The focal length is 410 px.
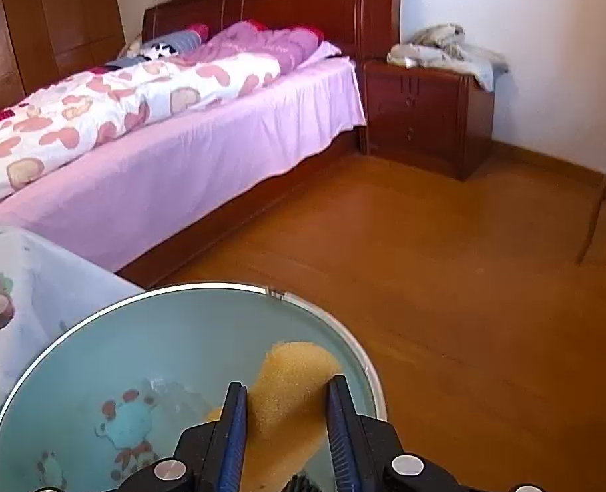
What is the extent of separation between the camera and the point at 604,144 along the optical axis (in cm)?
148.8

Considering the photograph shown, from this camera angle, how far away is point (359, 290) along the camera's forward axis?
3.826 feet

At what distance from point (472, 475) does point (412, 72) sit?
1.476m

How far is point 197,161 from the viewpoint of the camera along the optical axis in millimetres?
1234

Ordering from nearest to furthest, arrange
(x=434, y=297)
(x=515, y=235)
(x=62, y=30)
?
(x=434, y=297) → (x=515, y=235) → (x=62, y=30)

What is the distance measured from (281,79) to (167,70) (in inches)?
18.91

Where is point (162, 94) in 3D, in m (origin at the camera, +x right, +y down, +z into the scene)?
(-0.431, -0.485, 1.177)

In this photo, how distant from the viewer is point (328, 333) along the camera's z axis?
226 mm

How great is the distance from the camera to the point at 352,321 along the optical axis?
3.498 feet

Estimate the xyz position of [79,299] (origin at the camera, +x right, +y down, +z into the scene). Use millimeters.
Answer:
(-216, 48, 355)

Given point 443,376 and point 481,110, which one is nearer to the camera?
point 443,376

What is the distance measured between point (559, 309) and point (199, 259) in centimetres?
115.5

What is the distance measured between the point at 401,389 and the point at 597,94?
1.588 m

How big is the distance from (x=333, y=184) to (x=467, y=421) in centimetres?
114.8

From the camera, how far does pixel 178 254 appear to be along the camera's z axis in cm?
128.2

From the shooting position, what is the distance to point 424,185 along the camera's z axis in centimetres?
166.5

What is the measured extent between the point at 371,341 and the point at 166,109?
2.998 feet

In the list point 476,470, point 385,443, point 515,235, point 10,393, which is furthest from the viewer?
point 515,235

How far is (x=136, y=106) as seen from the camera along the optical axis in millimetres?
1131

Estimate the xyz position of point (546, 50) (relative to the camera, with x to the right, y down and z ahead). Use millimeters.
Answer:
(1088, -902, 1455)

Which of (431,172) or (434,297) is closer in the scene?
(434,297)

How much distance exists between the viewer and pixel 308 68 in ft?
5.276

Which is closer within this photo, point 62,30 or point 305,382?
point 305,382
